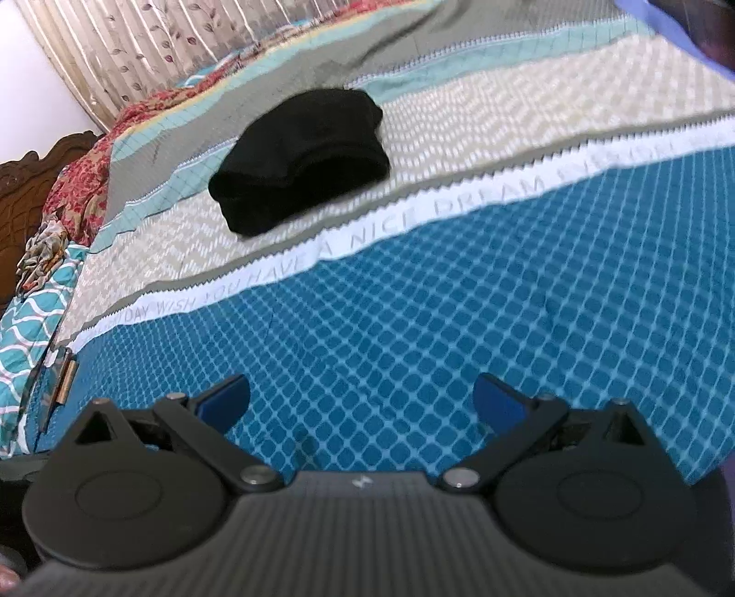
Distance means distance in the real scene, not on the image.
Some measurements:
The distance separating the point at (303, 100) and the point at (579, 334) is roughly 39.7cm.
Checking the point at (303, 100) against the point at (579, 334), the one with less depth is the point at (579, 334).
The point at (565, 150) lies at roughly 24.1cm from the camera.
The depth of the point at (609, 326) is 14.8cm.
